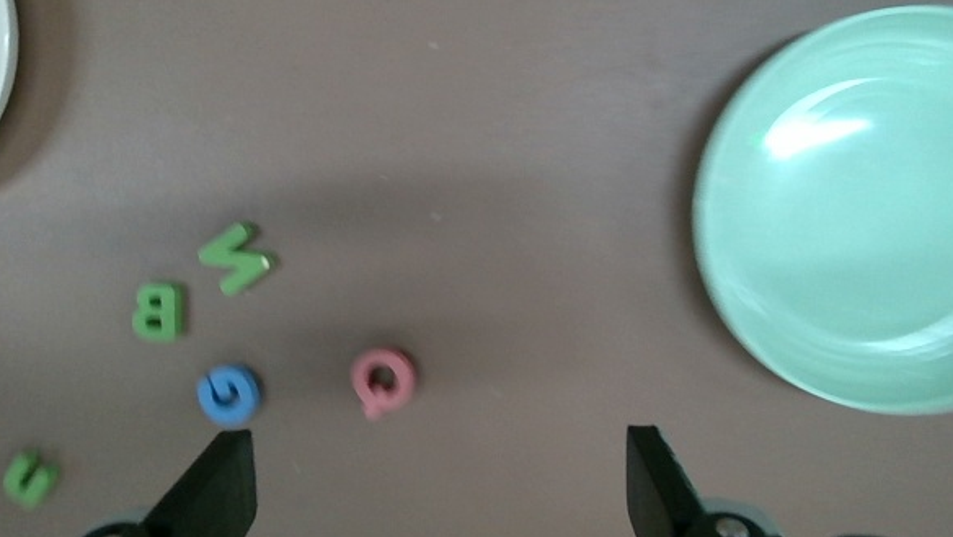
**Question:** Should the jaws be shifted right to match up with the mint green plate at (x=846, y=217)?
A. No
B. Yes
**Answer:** B

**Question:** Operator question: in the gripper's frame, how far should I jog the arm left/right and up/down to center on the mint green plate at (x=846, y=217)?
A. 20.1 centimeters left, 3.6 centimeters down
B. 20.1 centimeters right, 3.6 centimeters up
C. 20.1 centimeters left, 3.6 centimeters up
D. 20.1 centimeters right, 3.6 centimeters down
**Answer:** B

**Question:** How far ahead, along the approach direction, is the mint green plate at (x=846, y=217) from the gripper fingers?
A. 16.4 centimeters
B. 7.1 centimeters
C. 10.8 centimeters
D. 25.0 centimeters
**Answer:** A

